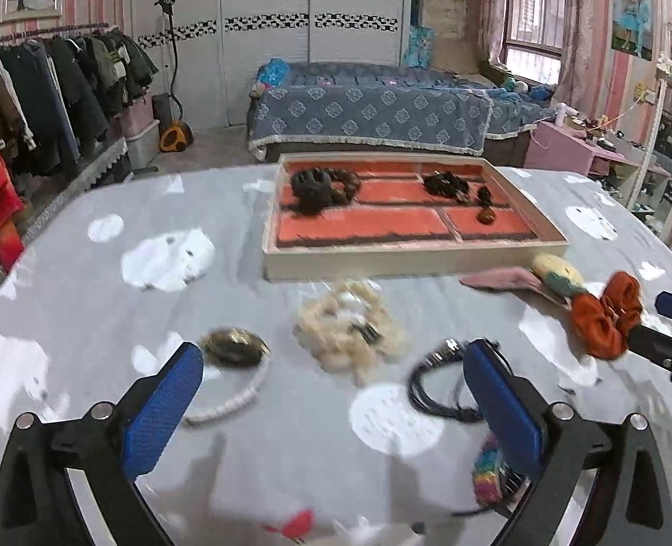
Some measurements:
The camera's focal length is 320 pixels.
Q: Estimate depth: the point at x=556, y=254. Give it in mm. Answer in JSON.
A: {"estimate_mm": 296}
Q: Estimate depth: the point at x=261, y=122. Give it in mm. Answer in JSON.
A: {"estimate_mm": 1365}
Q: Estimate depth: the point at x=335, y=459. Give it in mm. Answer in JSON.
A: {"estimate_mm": 173}
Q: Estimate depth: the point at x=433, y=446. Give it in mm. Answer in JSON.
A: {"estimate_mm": 177}
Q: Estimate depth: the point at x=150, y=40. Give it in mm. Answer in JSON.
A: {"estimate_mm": 2259}
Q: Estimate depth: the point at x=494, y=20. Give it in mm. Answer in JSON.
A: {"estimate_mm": 2274}
